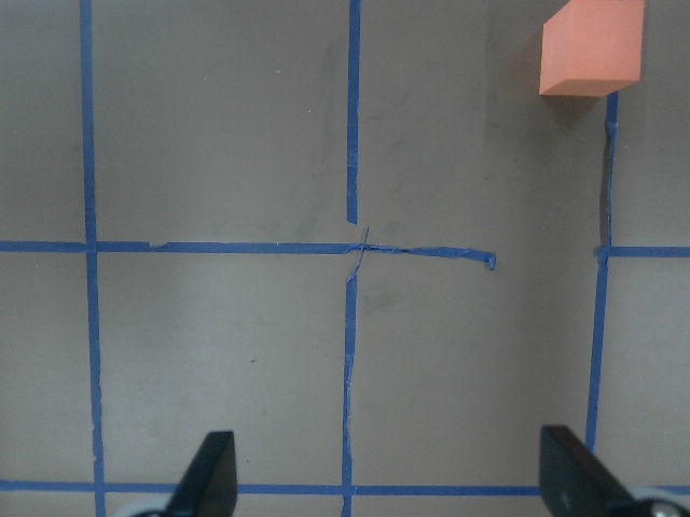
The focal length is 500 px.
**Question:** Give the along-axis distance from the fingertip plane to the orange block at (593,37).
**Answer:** 26.2 centimetres

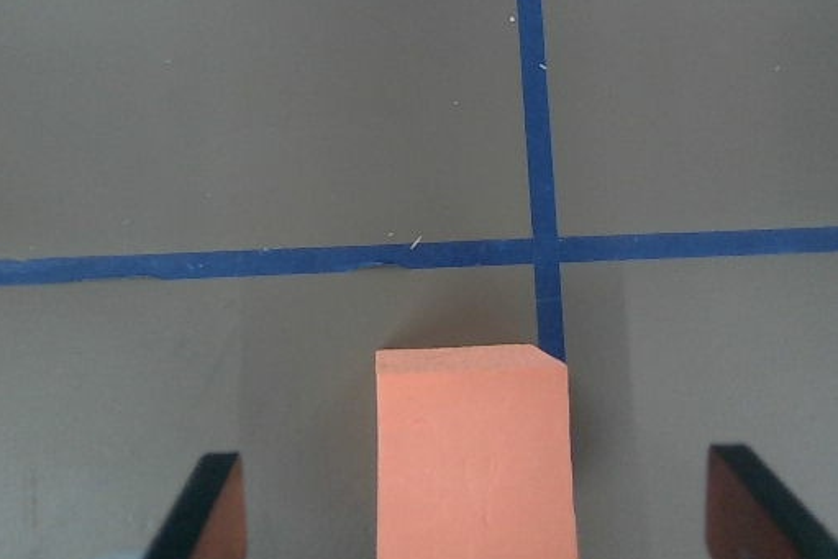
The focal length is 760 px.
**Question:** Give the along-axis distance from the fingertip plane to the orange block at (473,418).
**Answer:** 6.2 centimetres

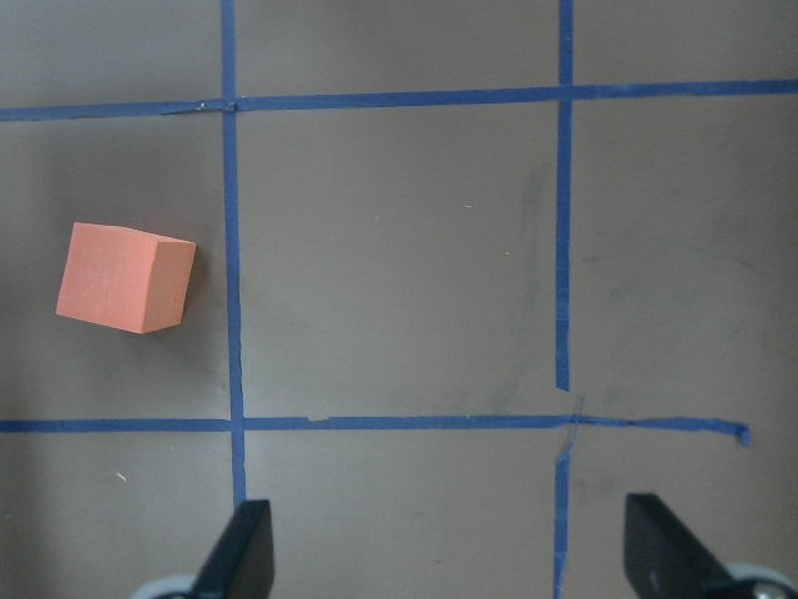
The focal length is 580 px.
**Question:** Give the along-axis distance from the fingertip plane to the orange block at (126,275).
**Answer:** 21.8 centimetres

